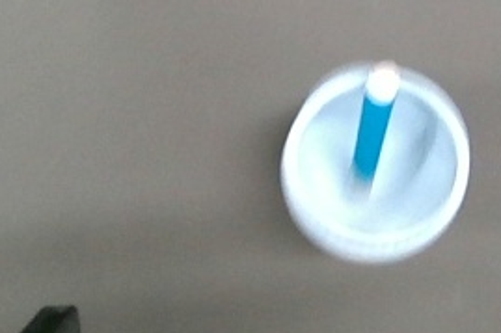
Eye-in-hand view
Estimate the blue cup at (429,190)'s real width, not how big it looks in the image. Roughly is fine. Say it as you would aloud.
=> Four inches.
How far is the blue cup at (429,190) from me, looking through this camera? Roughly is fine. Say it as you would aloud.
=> Sixteen inches.
